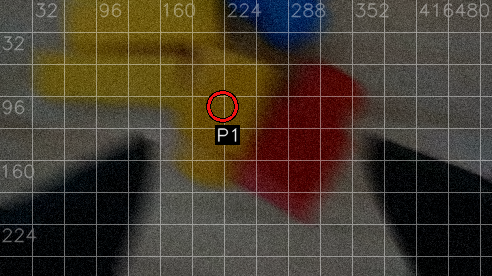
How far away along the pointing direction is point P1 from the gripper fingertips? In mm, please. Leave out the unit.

27

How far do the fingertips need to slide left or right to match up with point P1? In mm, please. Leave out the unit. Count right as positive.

-14

